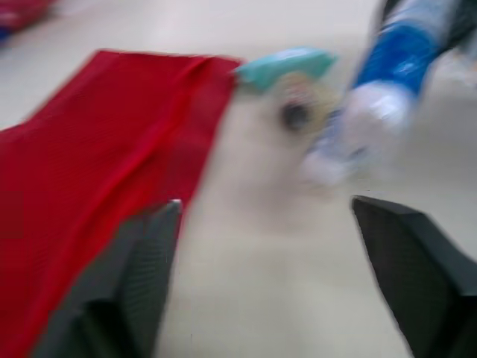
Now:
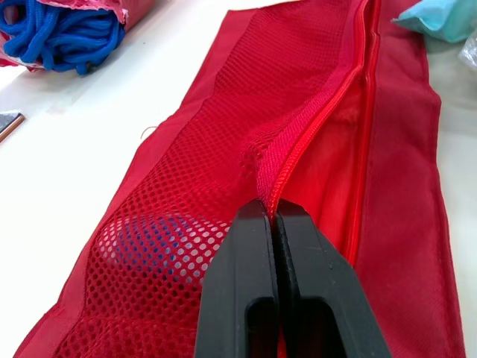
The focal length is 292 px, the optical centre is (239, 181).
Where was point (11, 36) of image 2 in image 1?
out of view
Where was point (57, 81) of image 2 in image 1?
out of view
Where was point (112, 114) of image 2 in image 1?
out of view
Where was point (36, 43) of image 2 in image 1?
out of view
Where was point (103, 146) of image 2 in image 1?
out of view
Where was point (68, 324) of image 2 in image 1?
out of view
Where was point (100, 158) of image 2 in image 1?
out of view
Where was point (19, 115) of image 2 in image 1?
out of view
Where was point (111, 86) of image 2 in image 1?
out of view
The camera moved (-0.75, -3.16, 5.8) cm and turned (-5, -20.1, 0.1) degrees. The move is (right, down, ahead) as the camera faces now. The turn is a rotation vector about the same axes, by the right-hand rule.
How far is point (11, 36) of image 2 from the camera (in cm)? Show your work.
Same point in image 1: out of view, so can't triangulate
Depth ≈ 29.7 cm
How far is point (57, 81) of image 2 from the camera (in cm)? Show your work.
Same point in image 1: out of view, so can't triangulate
Depth ≈ 34.6 cm
